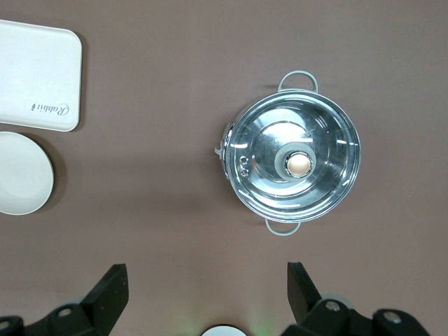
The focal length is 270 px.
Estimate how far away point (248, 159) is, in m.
0.556
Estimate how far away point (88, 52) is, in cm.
59.2
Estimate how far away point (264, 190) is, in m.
0.558
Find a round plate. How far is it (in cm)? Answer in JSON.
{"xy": [21, 176], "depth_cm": 64.5}
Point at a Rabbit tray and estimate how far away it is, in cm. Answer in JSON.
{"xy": [35, 78], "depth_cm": 60.3}
